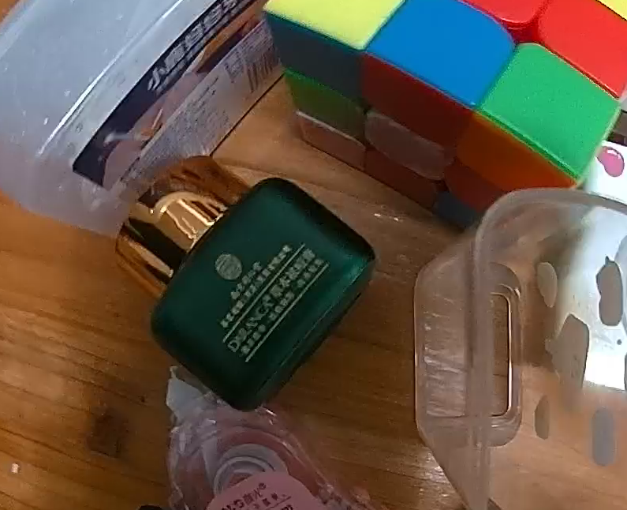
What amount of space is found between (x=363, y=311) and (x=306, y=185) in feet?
0.102

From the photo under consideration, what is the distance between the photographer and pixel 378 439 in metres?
0.100

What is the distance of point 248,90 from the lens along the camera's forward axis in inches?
4.00

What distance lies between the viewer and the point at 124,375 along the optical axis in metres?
0.105

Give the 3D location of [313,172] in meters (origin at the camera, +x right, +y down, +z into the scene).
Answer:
(0.000, -0.019, 0.110)

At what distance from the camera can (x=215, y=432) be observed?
9.6 centimetres

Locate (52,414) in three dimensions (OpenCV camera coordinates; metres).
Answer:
(-0.066, 0.036, 0.105)

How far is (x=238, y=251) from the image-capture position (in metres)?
0.080

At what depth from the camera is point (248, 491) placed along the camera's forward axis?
0.089 m

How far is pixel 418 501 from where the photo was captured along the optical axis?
9.7 cm

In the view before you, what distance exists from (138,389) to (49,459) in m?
0.033

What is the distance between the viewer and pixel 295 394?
0.335 feet

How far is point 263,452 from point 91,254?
0.205 ft

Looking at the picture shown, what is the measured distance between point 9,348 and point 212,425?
61 mm

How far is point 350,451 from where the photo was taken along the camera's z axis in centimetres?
9.9

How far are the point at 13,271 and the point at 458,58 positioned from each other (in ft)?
0.371

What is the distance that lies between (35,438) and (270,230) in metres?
0.084

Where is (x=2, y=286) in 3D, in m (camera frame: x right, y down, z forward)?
(-0.082, 0.003, 0.111)
